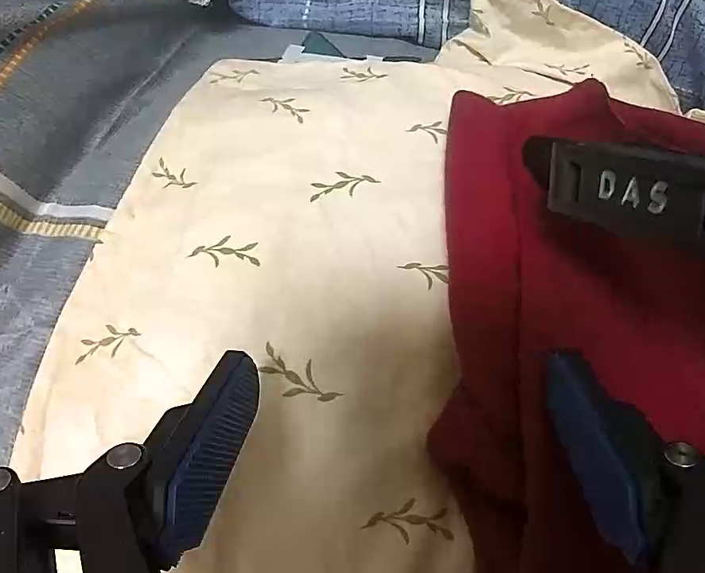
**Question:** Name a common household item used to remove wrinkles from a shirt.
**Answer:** A clothes iron

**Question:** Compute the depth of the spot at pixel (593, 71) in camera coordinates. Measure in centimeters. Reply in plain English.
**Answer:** Maybe 23.0 centimeters.

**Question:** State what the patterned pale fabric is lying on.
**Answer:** The cream cloth is lying on a grey striped fabric.

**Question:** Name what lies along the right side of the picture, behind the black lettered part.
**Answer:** A dark red cloth

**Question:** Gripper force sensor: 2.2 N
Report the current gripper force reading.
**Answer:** 2.2 N

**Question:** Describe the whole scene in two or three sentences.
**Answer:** A gripper with two dark, blue-padded fingers is held over some fabrics. A cream cloth with a leafy sprig print and a dark red cloth lie in front of it. Grey and blue woven fabrics with stripes show around the edges.

